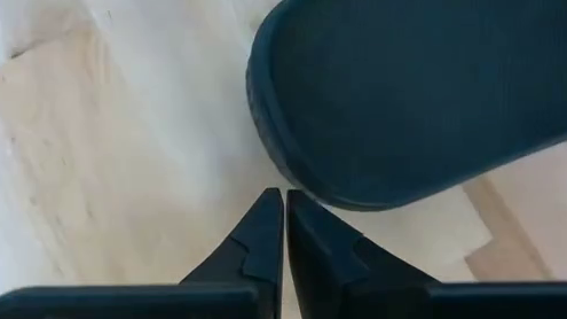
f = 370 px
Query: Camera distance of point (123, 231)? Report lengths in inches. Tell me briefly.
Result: Looks like 5 inches.
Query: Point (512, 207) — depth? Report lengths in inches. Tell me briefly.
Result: That's 5 inches.
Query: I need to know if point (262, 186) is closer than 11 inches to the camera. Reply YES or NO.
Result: YES.
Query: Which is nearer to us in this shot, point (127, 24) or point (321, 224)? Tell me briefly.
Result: Pretty sure it's point (321, 224).
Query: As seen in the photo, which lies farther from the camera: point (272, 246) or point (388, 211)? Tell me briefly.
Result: Point (388, 211) is further.
